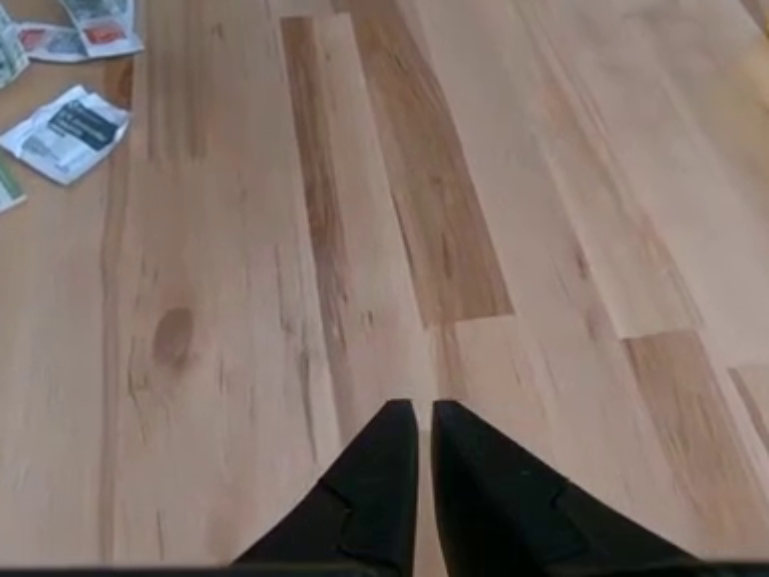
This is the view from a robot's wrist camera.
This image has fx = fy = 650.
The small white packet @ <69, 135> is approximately 5.4 cm in width.
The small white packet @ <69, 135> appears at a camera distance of 33.8 cm.
